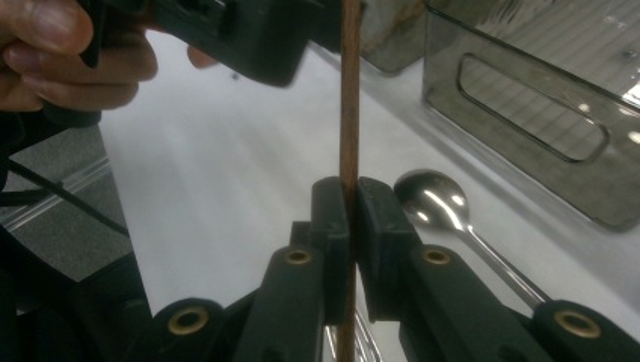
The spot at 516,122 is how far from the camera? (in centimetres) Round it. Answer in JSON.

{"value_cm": 22}

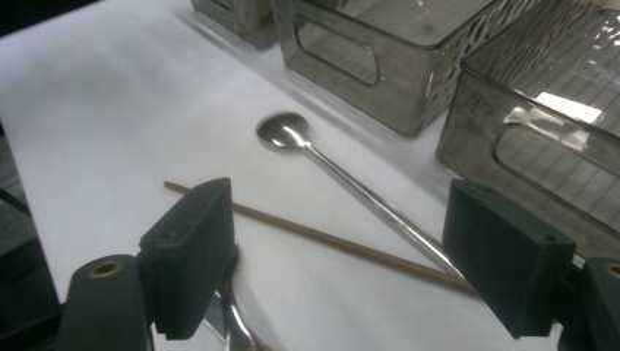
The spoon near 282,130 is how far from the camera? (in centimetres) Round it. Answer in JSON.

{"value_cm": 25}

